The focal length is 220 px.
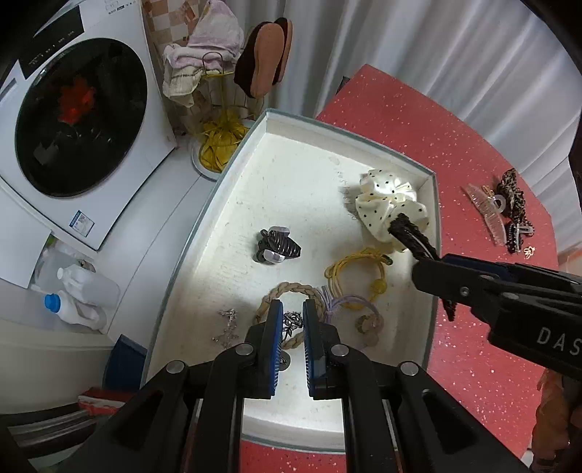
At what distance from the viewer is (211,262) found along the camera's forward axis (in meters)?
0.181

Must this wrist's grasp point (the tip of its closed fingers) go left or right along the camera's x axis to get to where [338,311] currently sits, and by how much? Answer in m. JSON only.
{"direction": "right", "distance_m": 0.037}

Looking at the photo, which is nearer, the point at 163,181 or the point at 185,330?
the point at 185,330

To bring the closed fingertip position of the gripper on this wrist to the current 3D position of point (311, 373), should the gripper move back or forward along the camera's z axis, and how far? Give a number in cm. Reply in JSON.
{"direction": "back", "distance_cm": 5.9}

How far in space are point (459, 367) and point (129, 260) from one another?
0.967 m

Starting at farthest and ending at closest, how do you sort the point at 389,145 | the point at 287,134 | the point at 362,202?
1. the point at 389,145
2. the point at 287,134
3. the point at 362,202

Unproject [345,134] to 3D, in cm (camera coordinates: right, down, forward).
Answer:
(5.6, -12.4, 21.6)

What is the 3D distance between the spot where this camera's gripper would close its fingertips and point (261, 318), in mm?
50

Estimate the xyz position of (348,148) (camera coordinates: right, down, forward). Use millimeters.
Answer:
(62, -113, 229)

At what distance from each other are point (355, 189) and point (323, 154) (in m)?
0.056

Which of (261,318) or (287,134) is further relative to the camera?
(287,134)

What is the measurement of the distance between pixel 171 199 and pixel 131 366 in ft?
2.134

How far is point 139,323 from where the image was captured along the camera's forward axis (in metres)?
0.634

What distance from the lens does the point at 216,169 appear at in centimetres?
83.7

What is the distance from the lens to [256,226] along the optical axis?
197 mm

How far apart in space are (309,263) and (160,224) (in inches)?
30.60

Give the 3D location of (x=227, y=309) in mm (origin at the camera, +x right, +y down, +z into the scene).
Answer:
(-52, 48, 170)

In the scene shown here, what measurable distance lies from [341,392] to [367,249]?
151mm

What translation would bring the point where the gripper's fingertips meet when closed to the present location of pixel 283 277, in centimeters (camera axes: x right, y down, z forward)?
(-0.8, -1.2, 5.4)

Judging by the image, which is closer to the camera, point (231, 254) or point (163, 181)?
point (231, 254)

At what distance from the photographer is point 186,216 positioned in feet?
2.571

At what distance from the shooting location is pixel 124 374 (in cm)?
51.6

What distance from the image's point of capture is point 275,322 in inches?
3.85

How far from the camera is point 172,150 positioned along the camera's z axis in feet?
2.831

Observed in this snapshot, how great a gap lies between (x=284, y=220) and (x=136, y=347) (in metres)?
0.756

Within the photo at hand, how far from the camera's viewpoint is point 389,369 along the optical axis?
0.232ft

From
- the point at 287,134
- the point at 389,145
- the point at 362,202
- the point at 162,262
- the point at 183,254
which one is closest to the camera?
the point at 183,254
